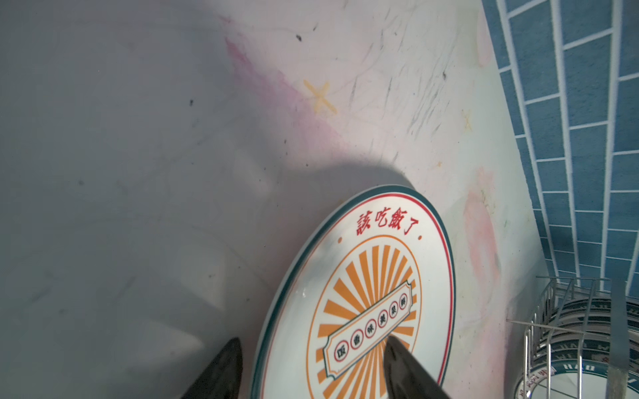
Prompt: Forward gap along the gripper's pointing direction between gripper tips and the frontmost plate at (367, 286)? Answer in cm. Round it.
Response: 4 cm

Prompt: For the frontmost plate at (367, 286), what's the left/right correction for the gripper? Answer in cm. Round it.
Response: 4 cm right

